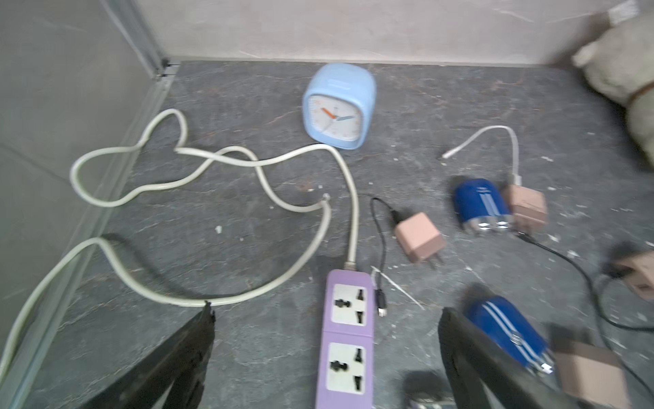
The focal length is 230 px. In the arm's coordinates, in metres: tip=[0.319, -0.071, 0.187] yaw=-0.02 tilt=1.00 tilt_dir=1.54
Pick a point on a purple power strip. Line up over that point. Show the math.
Purple power strip: pixel (348, 339)
Where the gripper would land: (323, 332)
Error right in the image ≈ 0.024 m
Error up in the image ≈ -0.007 m
Image right, in the arm's axes = (cos(yaw), sin(yaw)) = (cos(-0.02), sin(-0.02)) = (1.000, -0.020)
Image up, in the arm's axes = (-sin(yaw), cos(yaw)) = (0.020, 1.000)
Move = error right · image right + error up · image up = 0.024 · (1.000, -0.020) + (-0.007) · (0.020, 1.000) = (0.024, -0.007) m
New position = tip + move = (0.319, -0.071) + (0.024, -0.007) = (0.343, -0.078) m
Length of the move = √(0.024² + (-0.007)²) = 0.025 m
Lined up already (within 0.02 m)? 0.025 ≥ 0.02, so no
